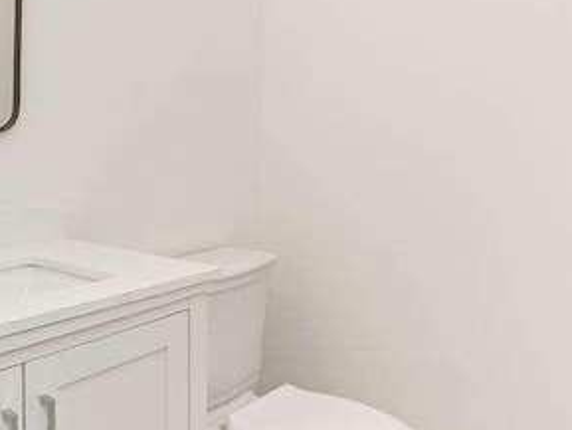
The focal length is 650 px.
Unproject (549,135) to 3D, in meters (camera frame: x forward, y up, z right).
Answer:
(1.56, 0.20, 0.65)

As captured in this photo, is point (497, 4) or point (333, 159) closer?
point (497, 4)

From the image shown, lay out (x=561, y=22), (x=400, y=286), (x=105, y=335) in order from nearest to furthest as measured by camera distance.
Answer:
(x=105, y=335) < (x=561, y=22) < (x=400, y=286)

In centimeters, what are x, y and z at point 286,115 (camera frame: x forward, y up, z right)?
(201, 31, 0)

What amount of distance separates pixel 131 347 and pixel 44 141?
0.60 meters

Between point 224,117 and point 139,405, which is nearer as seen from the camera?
point 139,405

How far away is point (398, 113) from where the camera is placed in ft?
5.85

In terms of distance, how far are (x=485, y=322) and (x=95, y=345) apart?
1072 mm

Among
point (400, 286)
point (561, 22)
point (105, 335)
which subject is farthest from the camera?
point (400, 286)

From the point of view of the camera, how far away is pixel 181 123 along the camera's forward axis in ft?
5.81

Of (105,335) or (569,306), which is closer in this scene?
(105,335)

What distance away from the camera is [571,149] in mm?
1536

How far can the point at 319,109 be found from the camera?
193 centimetres

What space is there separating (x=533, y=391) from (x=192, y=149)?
3.59 ft

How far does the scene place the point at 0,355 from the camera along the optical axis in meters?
0.91

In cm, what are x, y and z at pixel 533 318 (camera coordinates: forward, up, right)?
(165, -25, 63)

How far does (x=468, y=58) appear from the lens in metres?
1.65

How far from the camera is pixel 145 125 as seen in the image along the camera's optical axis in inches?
65.7

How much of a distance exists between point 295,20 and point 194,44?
36 centimetres

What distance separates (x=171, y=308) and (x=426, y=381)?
0.96 m

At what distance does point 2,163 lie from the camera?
1381mm

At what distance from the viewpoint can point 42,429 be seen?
98cm

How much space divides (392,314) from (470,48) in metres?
0.77
